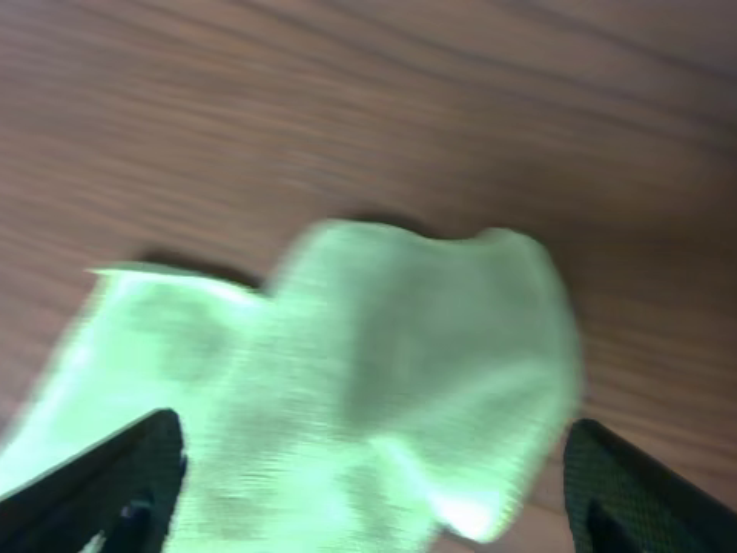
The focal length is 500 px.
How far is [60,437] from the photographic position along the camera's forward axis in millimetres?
196

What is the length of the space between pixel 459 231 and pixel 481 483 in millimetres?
93

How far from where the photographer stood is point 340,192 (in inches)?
8.01

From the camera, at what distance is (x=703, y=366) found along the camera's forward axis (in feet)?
0.600

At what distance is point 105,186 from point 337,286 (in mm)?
114

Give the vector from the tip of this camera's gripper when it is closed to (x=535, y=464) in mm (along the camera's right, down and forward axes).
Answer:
(62, 36, 90)

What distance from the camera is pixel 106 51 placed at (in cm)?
22.0

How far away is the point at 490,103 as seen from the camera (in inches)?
7.94

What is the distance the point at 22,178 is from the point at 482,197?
199 mm

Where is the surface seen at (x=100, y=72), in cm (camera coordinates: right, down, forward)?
(-11.9, -9.0, 22.0)

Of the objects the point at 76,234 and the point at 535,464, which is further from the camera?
the point at 76,234

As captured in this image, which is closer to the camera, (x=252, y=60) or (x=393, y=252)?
(x=393, y=252)

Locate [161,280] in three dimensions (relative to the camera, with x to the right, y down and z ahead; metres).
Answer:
(-0.084, 0.002, 0.204)

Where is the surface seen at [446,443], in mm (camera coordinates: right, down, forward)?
(24, 51, 152)

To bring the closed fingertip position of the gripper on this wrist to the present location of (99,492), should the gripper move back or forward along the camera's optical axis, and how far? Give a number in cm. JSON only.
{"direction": "back", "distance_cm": 2.9}

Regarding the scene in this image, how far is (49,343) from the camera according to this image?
0.685 feet

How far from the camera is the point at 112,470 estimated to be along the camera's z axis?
69 mm

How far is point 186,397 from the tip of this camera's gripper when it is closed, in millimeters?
119

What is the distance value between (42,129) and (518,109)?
0.676 feet

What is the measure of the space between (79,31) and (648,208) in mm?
255

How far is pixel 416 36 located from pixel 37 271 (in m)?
0.190

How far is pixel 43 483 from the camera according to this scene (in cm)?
6.4

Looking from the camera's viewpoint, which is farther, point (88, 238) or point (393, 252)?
point (88, 238)

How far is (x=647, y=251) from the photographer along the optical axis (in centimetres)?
18.9

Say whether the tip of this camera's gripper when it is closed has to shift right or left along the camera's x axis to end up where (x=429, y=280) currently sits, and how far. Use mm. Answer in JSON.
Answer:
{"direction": "right", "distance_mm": 22}
